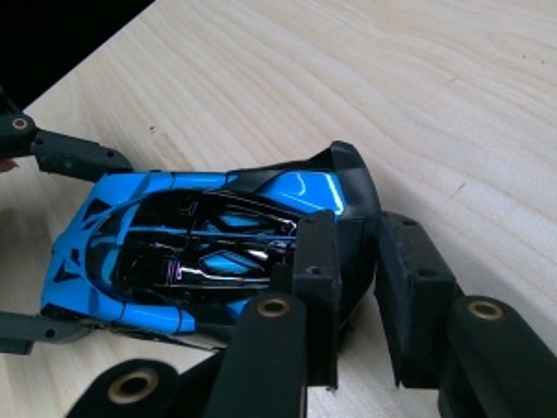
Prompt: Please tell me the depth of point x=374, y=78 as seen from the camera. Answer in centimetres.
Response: 17.8cm.

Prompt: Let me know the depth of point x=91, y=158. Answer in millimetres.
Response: 183mm.

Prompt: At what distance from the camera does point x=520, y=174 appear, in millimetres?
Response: 130mm.

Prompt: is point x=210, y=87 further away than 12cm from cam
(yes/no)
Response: Yes.

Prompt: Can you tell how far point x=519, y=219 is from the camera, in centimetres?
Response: 12.4cm.

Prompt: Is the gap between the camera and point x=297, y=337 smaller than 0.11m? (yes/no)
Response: Yes.

